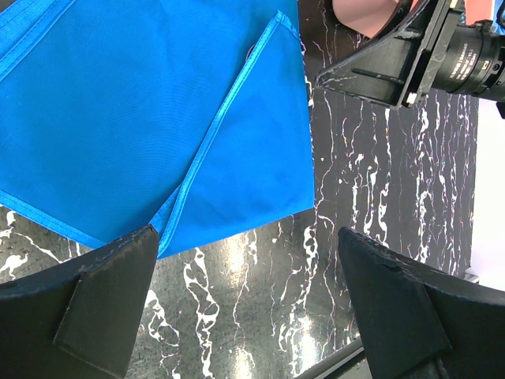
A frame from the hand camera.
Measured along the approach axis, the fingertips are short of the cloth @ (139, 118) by 5.4 in.
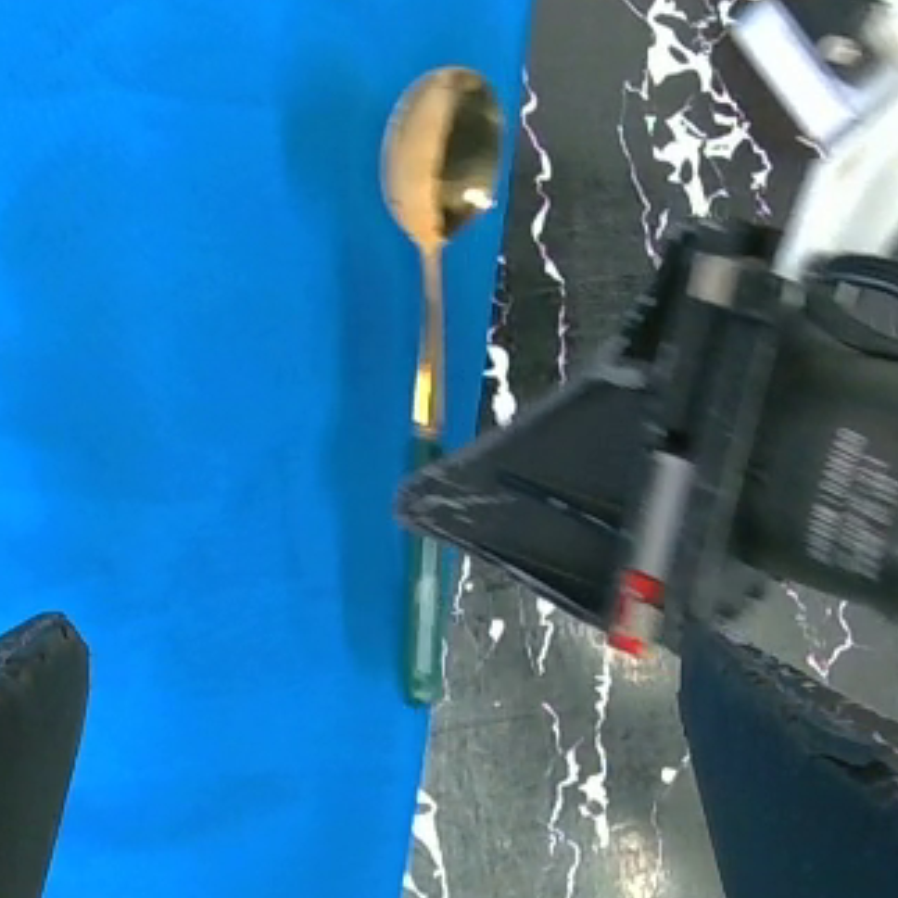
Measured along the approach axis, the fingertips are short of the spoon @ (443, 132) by 7.4 in.
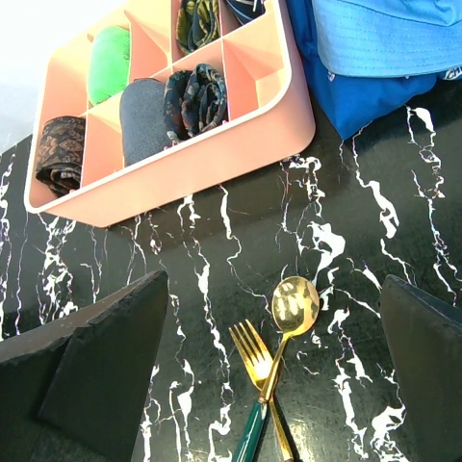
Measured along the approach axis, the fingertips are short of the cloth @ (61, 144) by 9.5 in.
